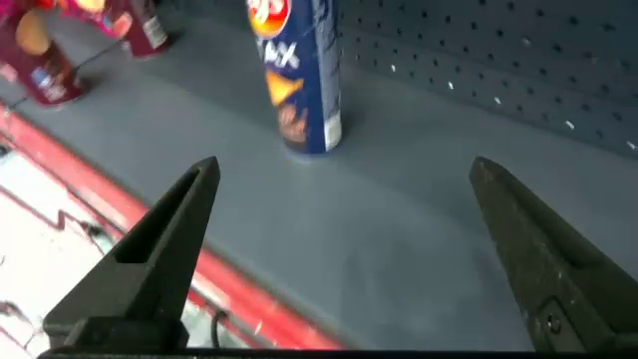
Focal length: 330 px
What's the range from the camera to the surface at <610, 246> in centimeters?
27.6
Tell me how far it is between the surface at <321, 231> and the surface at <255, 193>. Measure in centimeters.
7.7
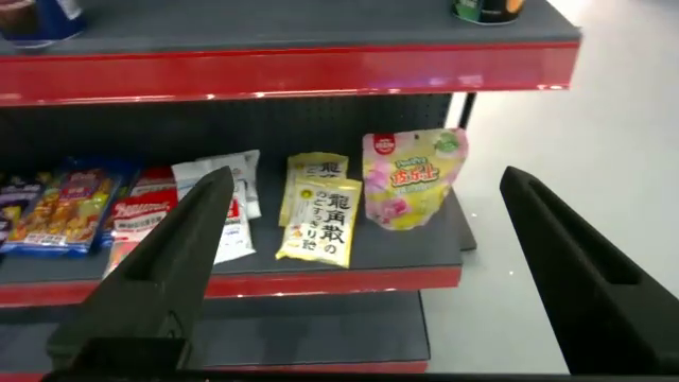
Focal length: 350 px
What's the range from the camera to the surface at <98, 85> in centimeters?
30.0
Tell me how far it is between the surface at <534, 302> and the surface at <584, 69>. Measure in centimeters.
149.7
